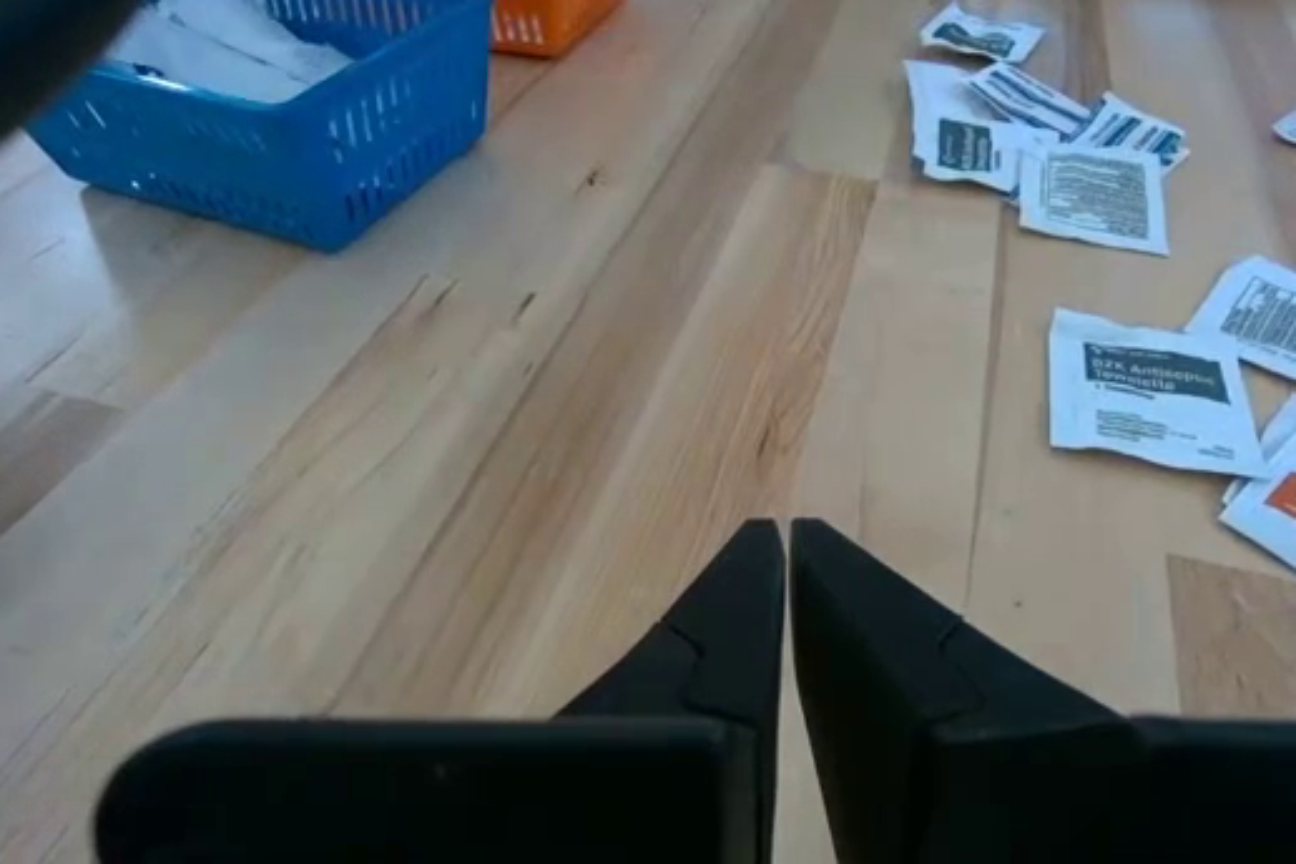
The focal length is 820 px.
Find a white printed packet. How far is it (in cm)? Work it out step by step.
Location: (1146, 385)
Edges: (1050, 376), (1250, 411)
Size in pixels = √((1250 - 1050)² + (411 - 376)²) = 203 px
True size ≈ 5.3 cm
Depth = focal length · true size / size in pixels = 820 · 5.3 / 203 = 21.4 cm
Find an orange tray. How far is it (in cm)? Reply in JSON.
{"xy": [553, 8], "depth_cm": 36.4}
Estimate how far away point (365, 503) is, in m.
0.202
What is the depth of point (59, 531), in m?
0.195
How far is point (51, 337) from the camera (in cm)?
24.4
